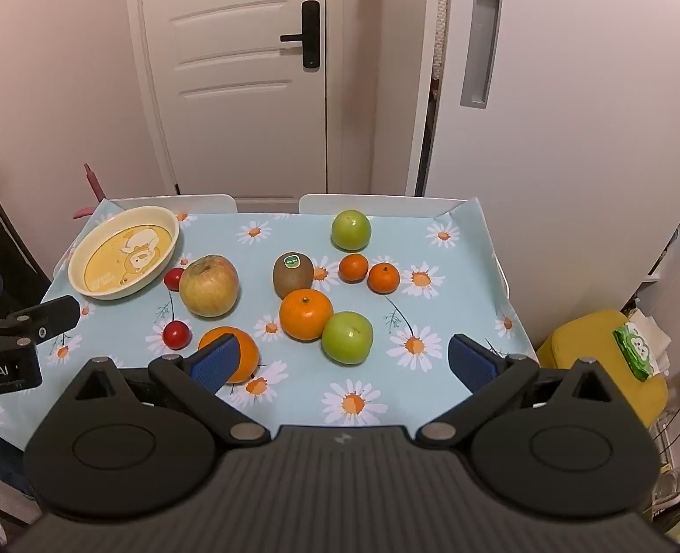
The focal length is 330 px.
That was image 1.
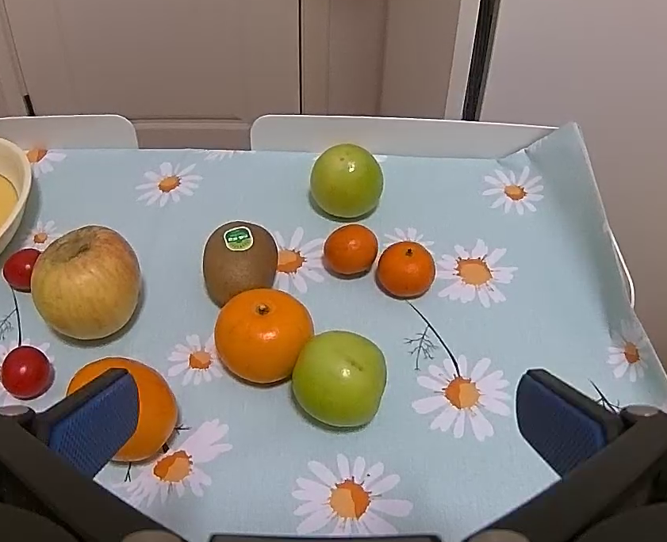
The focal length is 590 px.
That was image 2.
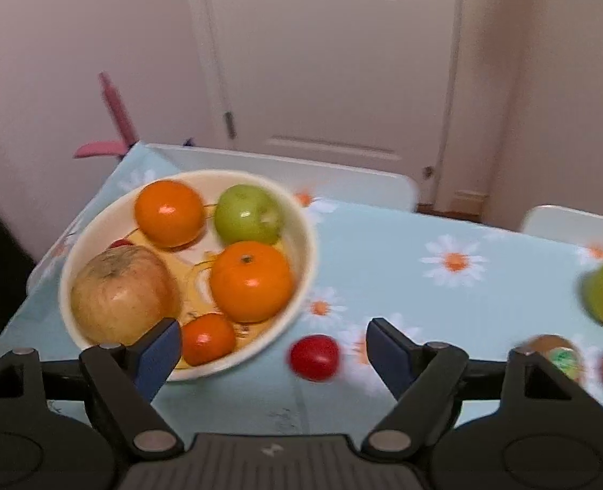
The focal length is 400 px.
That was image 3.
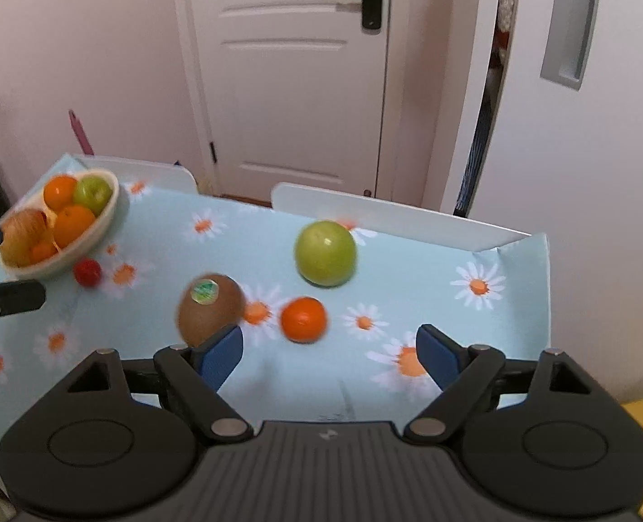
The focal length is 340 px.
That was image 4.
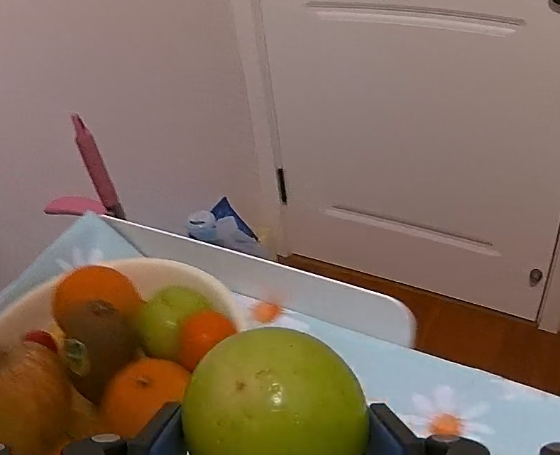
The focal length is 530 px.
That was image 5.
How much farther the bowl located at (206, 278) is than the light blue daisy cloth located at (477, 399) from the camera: 6.8cm.
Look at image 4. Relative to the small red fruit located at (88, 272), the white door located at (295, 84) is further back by 82.8cm.
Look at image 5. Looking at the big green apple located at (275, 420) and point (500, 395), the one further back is point (500, 395).
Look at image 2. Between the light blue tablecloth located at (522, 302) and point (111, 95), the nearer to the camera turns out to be the light blue tablecloth located at (522, 302).
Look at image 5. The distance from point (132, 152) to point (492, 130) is 77.5cm.
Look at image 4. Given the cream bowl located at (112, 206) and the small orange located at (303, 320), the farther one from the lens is the cream bowl.
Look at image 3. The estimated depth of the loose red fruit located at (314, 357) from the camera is 23.9cm.
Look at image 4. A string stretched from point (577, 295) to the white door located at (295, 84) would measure 110.6cm.
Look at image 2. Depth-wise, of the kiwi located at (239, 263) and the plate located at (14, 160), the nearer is the kiwi.
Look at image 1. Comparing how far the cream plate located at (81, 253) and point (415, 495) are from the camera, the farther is the cream plate located at (81, 253).
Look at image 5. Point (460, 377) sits 29.6cm from the camera.
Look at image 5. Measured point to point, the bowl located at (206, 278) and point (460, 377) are 17.6cm apart.
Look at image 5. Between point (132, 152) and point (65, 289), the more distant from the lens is point (132, 152).
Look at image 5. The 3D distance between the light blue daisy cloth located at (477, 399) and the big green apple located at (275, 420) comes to 21.5cm.
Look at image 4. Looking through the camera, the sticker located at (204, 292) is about 24.6cm away.
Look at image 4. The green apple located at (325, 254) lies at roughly 26.7cm from the camera.
